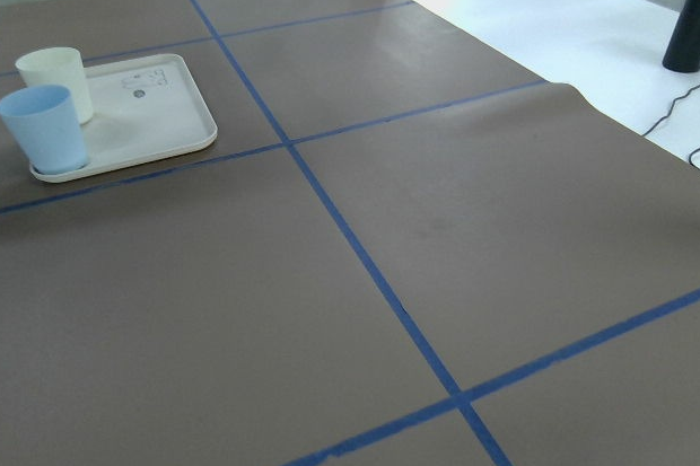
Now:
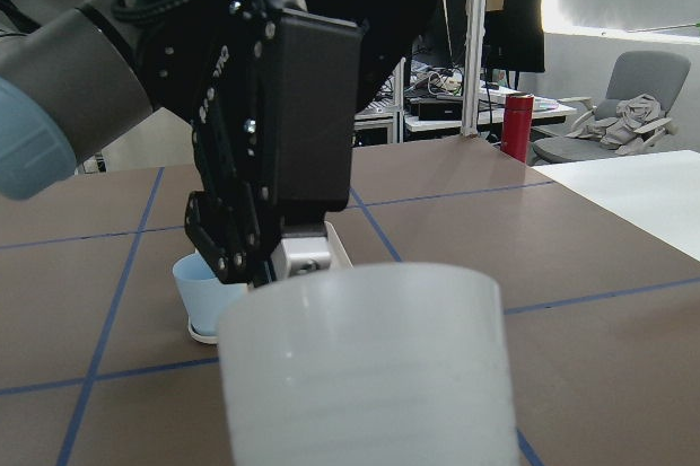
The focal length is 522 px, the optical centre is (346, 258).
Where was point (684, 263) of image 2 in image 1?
[516, 72]
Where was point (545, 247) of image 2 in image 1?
[394, 67]
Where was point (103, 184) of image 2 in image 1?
out of view
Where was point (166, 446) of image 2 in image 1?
[17, 275]
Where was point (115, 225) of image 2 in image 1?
out of view
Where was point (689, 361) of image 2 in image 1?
[499, 155]
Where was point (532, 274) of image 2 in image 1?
[378, 93]
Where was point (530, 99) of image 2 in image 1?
out of view
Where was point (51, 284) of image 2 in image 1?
out of view
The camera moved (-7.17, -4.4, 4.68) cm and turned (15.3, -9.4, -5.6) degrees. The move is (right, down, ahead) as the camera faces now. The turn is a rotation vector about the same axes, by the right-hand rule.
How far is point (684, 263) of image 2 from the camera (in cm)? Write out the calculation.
In image 1: (516, 72)
Lens distortion: small
Corrected for the turn = (516, 72) rotated by (-15.3, 9.4, 5.6) degrees = (616, 233)
Shift in x = 616 - 684 = -68 px
Pixels from centre = 616 - 346 = 270 px
Depth = (focal length * move right - pixels from centre * move ahead) / shift = (522 * (-7.17) - 270 * 4.68) / (-68) = (-3742.74 - 1263.6) / (-68) = -5006.34 / (-68) = 73.6 cm
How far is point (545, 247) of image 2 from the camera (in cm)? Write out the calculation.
In image 1: (394, 67)
Lens distortion: small
Corrected for the turn = (394, 67) rotated by (-15.3, 9.4, 5.6) degrees = (489, 220)
Shift in x = 489 - 545 = -56 px
Pixels from centre = 489 - 346 = 143 px
Depth = (focal length * move right - pixels from centre * move ahead) / shift = (522 * (-7.17) - 143 * 4.68) / (-56) = (-3742.74 - 669.24) / (-56) = -4411.98 / (-56) = 78.8 cm
